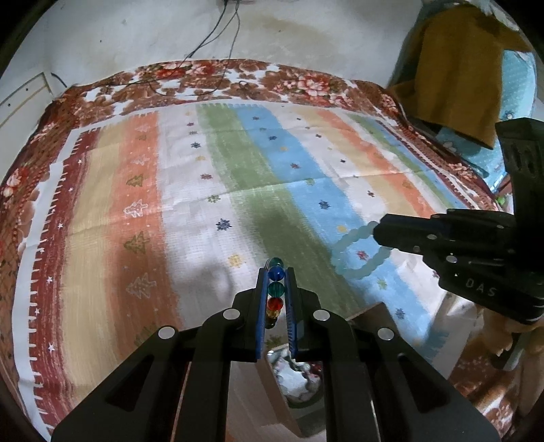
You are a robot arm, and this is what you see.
Question: Does the striped cloth @ x=238, y=177 lie beyond 11 inches of the camera? Return a boolean.
Answer: True

Question: For the log: distance between the surface at x=231, y=202 and the surface at x=436, y=113, in inches? Reply in plain English.
Answer: A string stretched from the surface at x=231, y=202 to the surface at x=436, y=113 would measure 49.7 inches.

Question: Give a pixel on the floral brown sheet, and its distance along the optical axis in inches.
Answer: x=211, y=78, 26.8 inches

Question: I need to know which is nearer the camera, the surface at x=347, y=178 or the surface at x=293, y=347. Reply in plain English.
Answer: Between the surface at x=347, y=178 and the surface at x=293, y=347, the one closer to the camera is the surface at x=293, y=347.

